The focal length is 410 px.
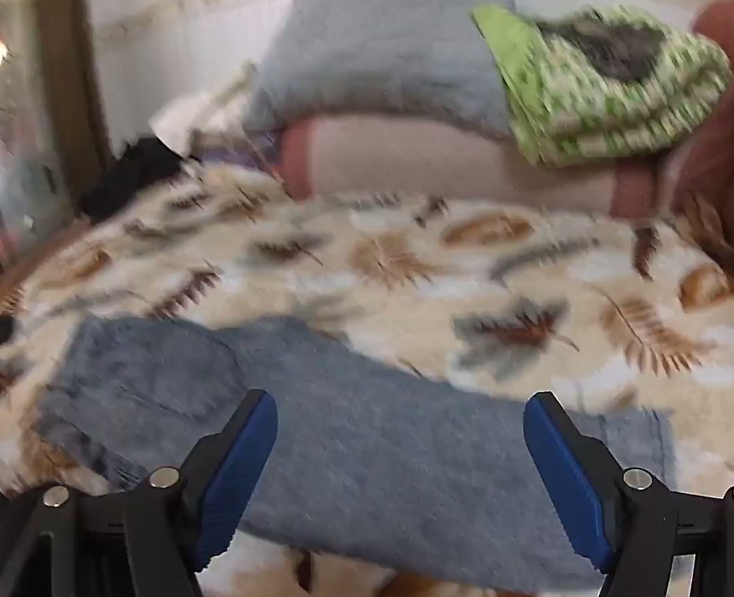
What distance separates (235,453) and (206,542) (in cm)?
2.4

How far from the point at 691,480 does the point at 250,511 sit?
1.246ft

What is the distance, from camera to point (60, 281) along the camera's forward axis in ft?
2.049

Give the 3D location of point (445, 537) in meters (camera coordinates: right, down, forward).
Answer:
(0.054, 0.174, 0.258)

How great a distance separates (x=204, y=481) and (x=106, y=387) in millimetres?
387

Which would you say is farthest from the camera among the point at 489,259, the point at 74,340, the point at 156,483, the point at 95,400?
the point at 489,259

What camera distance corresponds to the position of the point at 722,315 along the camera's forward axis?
40.8cm

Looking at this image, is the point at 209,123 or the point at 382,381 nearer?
the point at 382,381

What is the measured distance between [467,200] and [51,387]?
75.9 centimetres

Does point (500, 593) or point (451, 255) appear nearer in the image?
point (500, 593)

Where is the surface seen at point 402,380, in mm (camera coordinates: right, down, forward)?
(34, 81, 396)

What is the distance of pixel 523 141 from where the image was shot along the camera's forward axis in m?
0.642

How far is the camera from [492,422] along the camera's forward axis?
0.339 m

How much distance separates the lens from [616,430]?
0.302 metres

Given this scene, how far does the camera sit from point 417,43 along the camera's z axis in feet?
2.270

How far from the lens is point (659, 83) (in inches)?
19.50

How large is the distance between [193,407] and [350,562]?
0.691ft

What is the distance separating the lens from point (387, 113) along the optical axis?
76.9cm

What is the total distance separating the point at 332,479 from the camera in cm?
31.0

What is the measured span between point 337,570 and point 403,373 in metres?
0.203

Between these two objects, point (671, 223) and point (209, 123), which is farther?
point (209, 123)

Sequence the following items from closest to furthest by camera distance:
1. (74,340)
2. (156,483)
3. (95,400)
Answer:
(156,483), (95,400), (74,340)

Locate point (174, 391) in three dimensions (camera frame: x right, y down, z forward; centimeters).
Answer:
(-19.9, 9.6, 38.2)
